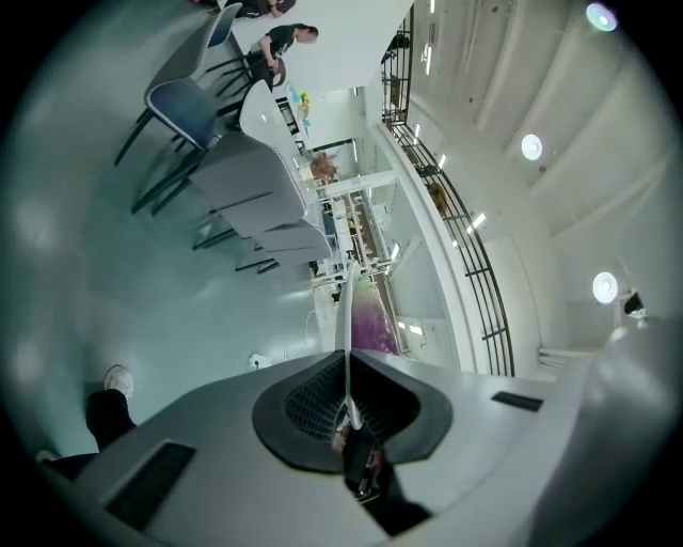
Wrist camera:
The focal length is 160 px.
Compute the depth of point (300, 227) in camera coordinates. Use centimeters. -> 82.0 cm
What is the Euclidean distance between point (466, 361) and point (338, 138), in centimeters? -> 822.4 cm
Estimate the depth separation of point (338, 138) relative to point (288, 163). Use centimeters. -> 461.7 cm
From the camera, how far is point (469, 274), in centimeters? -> 302.2 cm
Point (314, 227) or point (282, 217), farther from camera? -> Point (314, 227)
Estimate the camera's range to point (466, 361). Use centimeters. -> 252.1 cm
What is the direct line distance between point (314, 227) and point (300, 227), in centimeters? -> 7.4 cm
